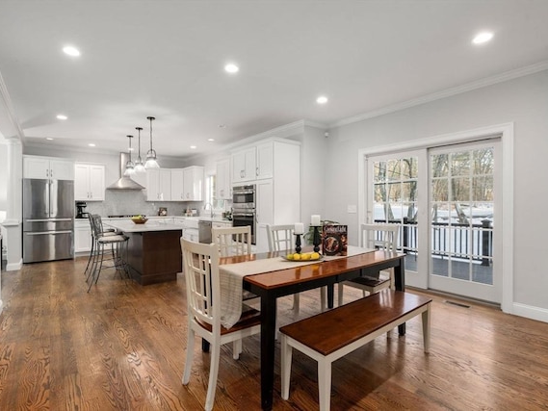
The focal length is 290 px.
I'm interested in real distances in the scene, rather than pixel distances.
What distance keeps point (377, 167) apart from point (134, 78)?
3605mm

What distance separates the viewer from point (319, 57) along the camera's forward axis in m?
2.87

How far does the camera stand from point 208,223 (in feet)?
21.9

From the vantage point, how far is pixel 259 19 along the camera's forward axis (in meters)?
2.27

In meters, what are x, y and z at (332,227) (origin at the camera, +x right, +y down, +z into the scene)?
(0.55, 0.21, 2.80)

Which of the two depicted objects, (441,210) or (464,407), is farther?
(441,210)

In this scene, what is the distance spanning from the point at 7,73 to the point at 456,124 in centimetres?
515

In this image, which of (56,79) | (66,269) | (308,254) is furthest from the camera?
(66,269)

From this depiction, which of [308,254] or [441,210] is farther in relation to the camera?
[441,210]

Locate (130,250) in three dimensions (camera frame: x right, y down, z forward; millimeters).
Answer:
(-2441, 769, 4912)

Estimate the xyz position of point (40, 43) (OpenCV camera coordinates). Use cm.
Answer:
(-204, -142, 250)

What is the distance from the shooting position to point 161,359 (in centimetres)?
229

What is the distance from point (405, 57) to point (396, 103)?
53.4 inches

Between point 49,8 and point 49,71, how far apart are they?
4.04ft

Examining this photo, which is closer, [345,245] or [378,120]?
[345,245]

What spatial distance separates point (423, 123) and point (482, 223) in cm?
147

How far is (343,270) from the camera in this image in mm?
2187

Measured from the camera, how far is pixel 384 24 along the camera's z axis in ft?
7.75

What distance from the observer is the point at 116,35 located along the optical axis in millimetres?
2411

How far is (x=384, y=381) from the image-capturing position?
2062 mm

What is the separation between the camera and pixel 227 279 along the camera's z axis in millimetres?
2011

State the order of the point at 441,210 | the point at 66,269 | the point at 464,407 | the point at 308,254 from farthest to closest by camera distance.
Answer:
the point at 66,269 → the point at 441,210 → the point at 308,254 → the point at 464,407

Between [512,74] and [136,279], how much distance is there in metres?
5.58
